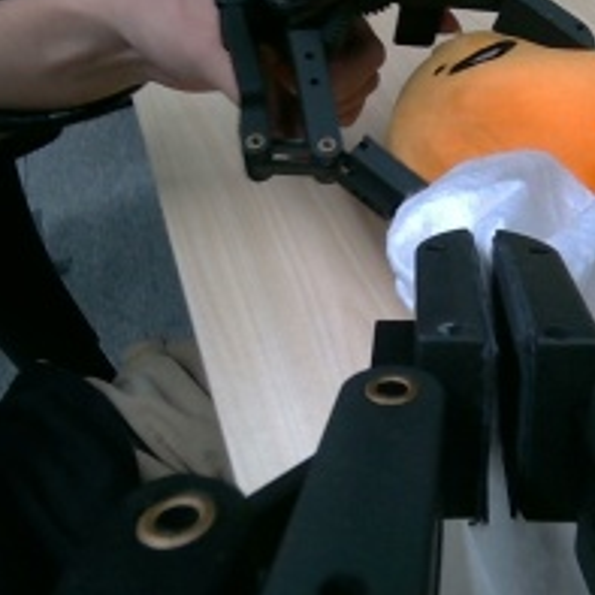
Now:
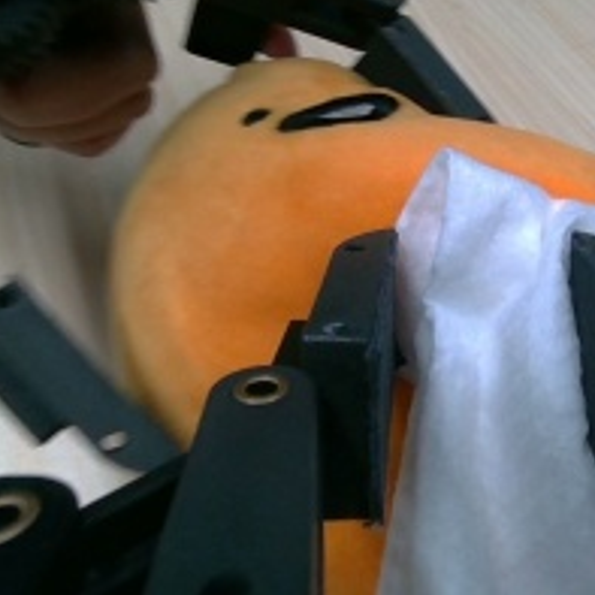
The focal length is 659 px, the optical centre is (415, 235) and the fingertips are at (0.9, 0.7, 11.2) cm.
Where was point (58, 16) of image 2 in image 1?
[346, 26]
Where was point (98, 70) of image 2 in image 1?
[355, 65]
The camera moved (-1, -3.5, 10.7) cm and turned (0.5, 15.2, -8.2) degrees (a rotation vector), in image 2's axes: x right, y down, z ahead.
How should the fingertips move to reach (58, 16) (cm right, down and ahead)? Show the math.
In image 1: (346, 26)
Lens distortion: small
Without the rotation = (346, 26) rotated by (-0.5, -15.2, 8.2) degrees = (194, -1)
Shift in x = 194 - 58 = 136 px
Pixels from centre = 194 - 415 = -221 px
Depth = (focal length * move right - pixels from centre * move ahead) / shift = (659 * (-1) - (-221) * 10.7) / 136 = (-659 - (-2364.7)) / 136 = 1705.7 / 136 = 12.5 cm
Right of the camera = (x - centre x) * depth / focal length = (58 - 415) * 12.5 / 659 = -6.8 cm
Down from the camera = (y - centre y) * depth / focal length = (16 - 235) * 12.5 / 659 = -4.2 cm
Offset = (right, down, depth) - fingertips = (-6.8, -4.2, 12.5) - (0.9, 0.7, 11.2) = (-7.7, -4.9, 1.3) cm
Between the fingers? no
